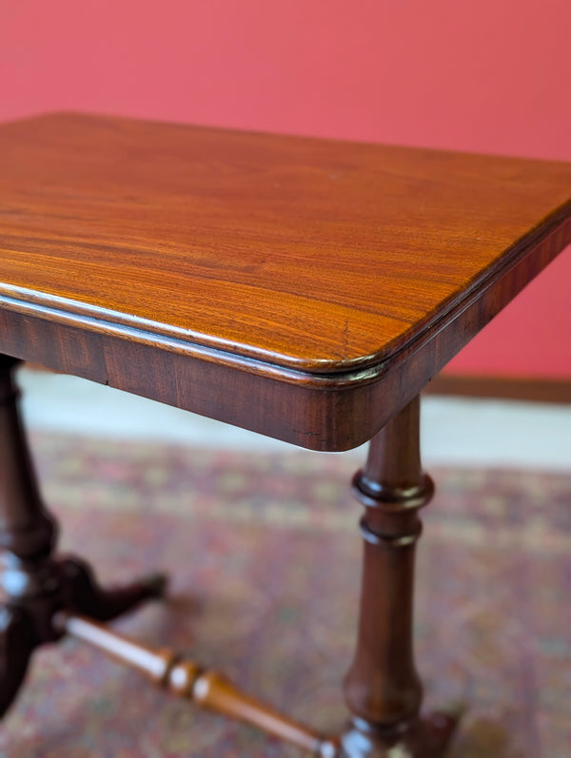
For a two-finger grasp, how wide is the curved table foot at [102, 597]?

Best guess: 0.09 metres.

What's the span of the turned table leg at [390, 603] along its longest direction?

Looks like 0.45 metres.

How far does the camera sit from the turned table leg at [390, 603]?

Maybe 1.57 metres.

